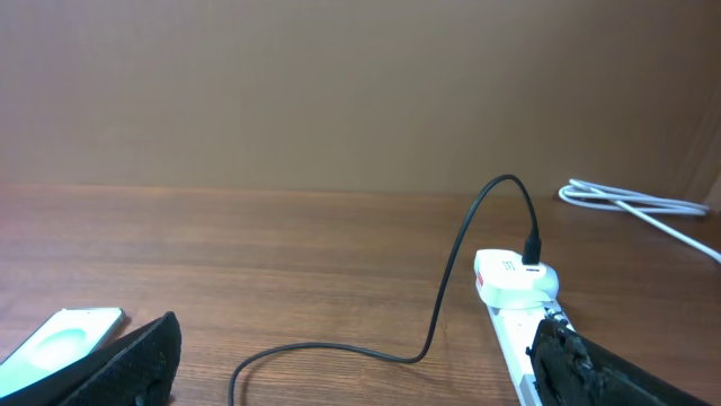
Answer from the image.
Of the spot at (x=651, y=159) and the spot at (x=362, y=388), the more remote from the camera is the spot at (x=651, y=159).
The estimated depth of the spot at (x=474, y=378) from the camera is 0.301 meters.
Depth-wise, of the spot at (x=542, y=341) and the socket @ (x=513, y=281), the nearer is the spot at (x=542, y=341).
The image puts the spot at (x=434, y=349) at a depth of 0.329 meters.
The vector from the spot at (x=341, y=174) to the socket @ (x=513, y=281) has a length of 0.365 meters.
